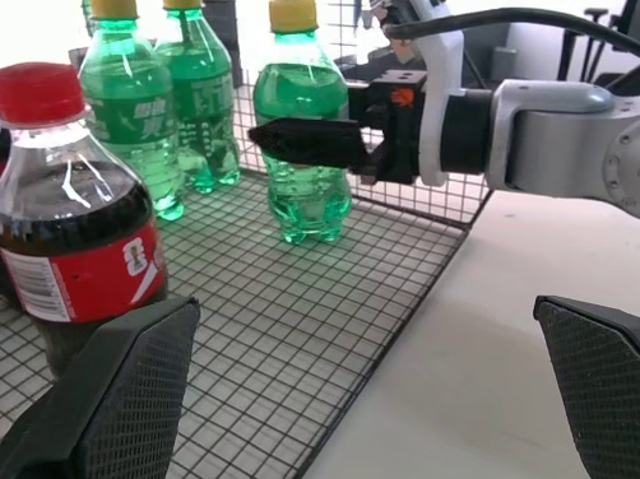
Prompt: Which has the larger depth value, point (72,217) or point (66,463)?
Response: point (72,217)

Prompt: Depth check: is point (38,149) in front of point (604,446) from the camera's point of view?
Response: no

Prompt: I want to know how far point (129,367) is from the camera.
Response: around 69 mm

